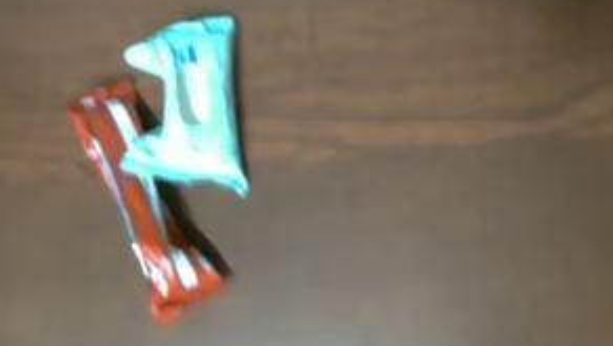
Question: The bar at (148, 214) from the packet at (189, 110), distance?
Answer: 75 mm

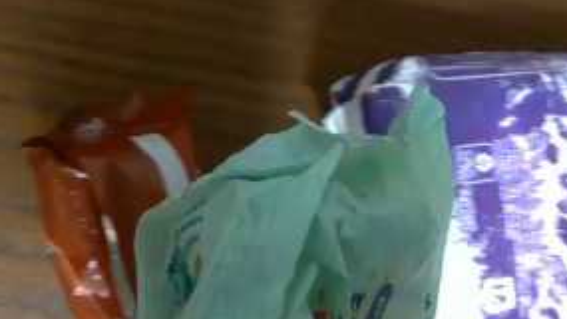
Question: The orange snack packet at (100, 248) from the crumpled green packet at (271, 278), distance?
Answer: 83 mm

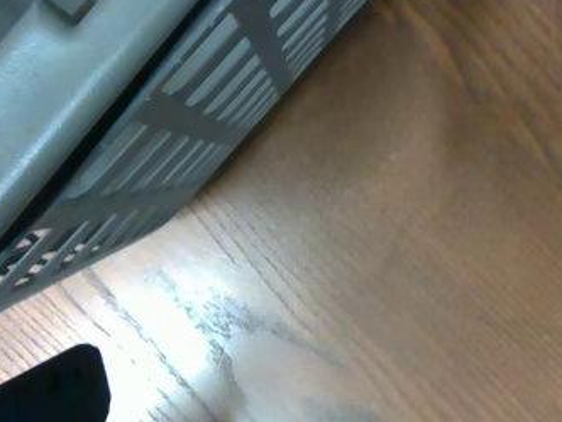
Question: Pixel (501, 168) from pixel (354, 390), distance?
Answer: 169 mm

